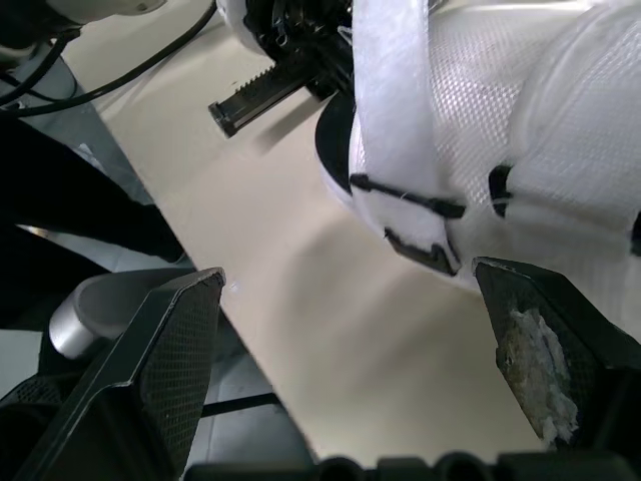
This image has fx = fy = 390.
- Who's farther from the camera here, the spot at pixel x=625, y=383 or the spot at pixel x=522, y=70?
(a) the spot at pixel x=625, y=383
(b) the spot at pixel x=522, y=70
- b
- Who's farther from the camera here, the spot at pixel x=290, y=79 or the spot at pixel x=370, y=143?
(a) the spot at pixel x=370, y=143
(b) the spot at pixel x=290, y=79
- b
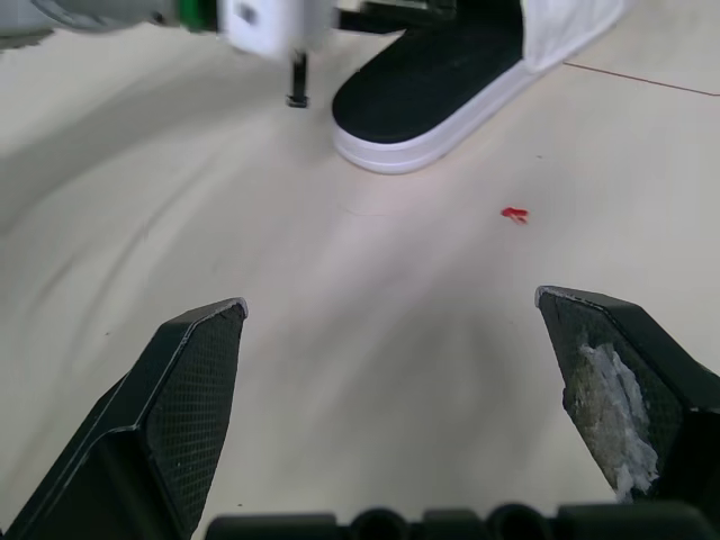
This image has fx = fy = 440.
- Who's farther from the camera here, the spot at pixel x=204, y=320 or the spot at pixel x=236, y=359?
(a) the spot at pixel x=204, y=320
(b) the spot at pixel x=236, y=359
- b
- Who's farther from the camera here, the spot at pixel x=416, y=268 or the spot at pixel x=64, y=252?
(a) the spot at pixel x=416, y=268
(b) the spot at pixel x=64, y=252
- b
